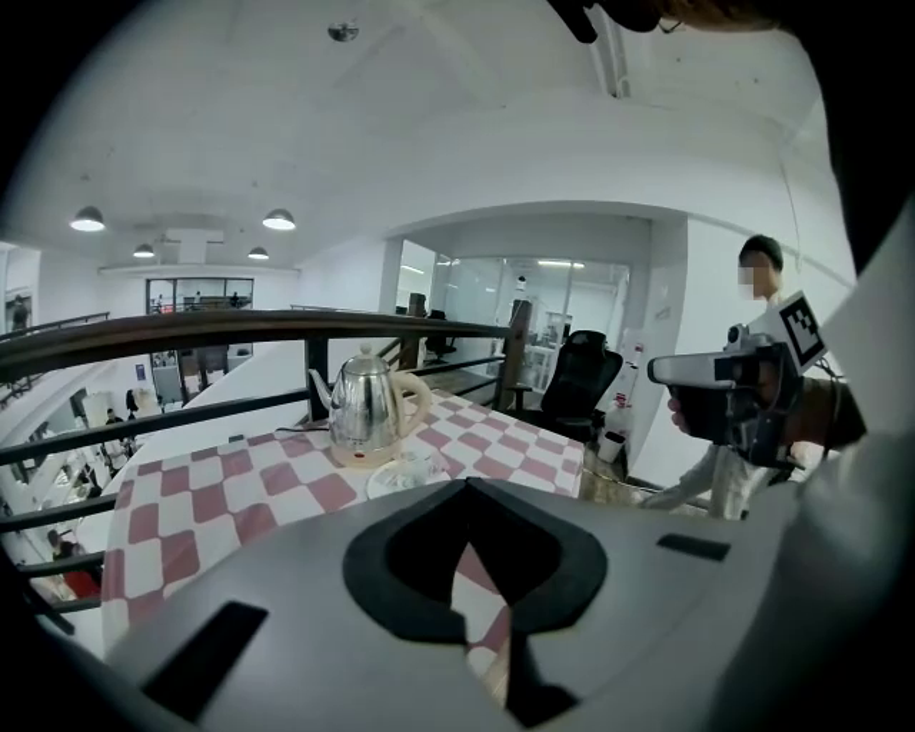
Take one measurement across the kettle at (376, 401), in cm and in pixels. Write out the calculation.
True size: about 20.6 cm
Endpoints: (329, 425), (420, 380)
Apparent size = sqrt((420 - 329)^2 + (425 - 380)^2) = 102 px
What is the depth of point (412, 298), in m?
2.553
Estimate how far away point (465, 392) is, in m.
1.328
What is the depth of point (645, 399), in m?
1.622
